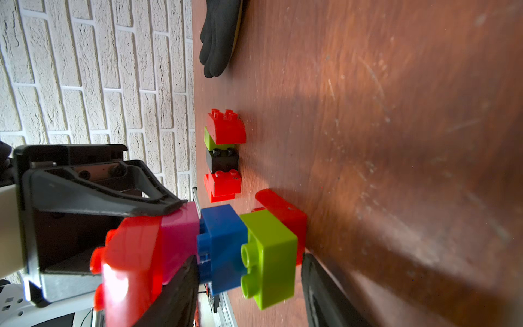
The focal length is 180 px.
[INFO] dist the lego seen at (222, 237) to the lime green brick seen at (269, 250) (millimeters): 24
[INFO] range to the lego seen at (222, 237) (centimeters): 9
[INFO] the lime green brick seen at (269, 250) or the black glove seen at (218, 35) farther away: black glove
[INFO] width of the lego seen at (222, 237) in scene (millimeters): 21
